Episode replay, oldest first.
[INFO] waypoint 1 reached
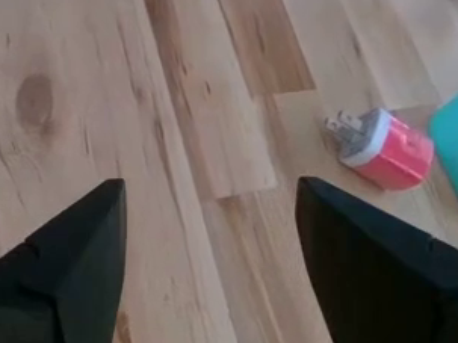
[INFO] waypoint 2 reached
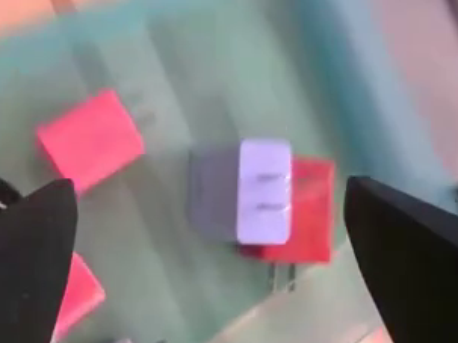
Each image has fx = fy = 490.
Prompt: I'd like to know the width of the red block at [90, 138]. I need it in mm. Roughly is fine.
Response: 39 mm

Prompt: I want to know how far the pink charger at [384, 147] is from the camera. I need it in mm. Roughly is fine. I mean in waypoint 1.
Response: 238 mm

